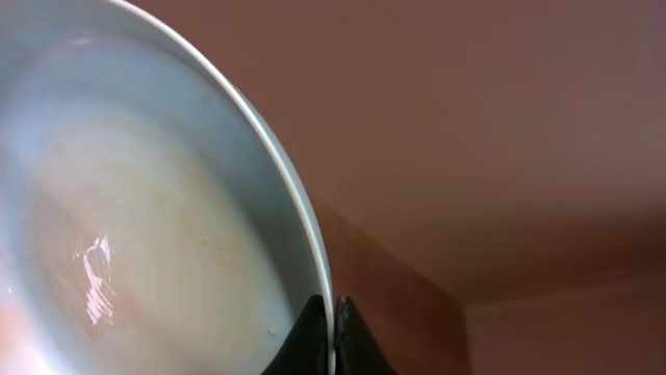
* **the spot at <544, 215> distance from viewpoint (centimetres):** 57.6
* **the spot at <362, 267> depth (from camera) (centimetres):** 65.9
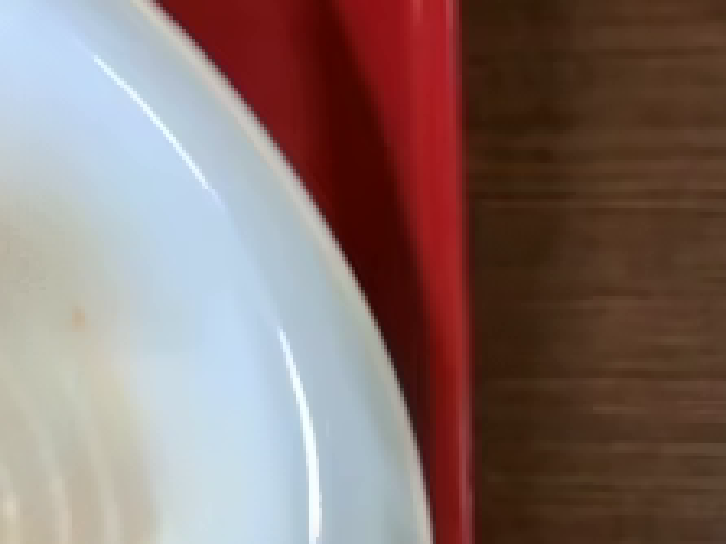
* **the spot at <548, 522> distance from viewpoint (centimetres):** 13.8
* **the spot at <685, 128> depth (from camera) (centimetres):** 12.0
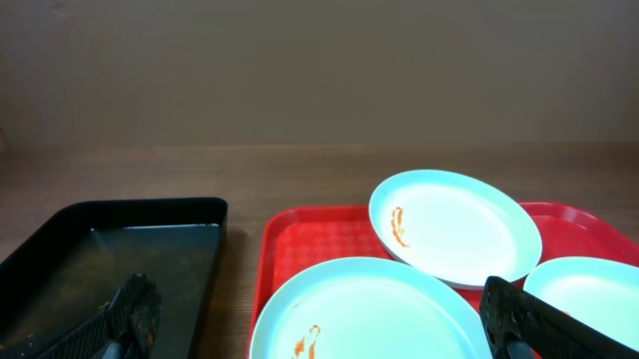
* **the spot at <260, 185> distance from viewpoint (centimetres):** 48.4
* **the spot at <556, 164> depth (from camera) (centimetres):** 55.7
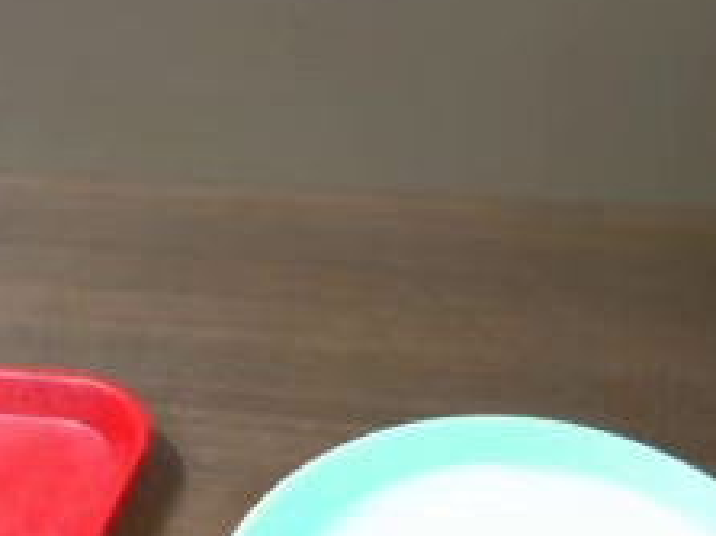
* **the spot at <518, 338> distance from viewpoint (centimetres):** 47.9
* **the spot at <470, 351> depth (from camera) (centimetres):** 47.1
